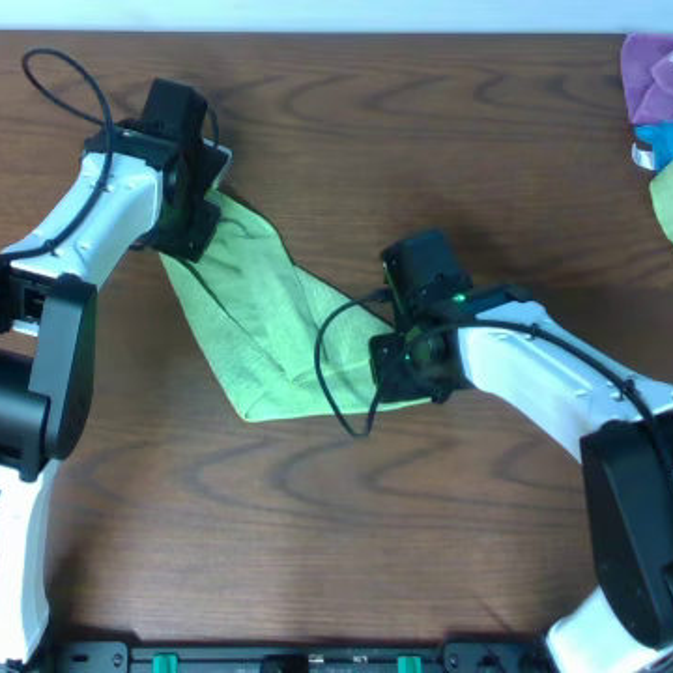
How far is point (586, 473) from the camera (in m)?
0.478
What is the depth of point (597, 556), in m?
0.501
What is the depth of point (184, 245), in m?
0.881
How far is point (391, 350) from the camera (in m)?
0.834
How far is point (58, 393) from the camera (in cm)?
54.0
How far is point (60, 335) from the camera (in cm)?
53.3
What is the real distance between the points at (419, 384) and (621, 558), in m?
0.356
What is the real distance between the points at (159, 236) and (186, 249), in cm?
3.4
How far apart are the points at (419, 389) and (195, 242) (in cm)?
27.2
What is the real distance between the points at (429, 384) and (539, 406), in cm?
23.8
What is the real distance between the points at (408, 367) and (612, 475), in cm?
36.1
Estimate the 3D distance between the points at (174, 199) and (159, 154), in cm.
4.6
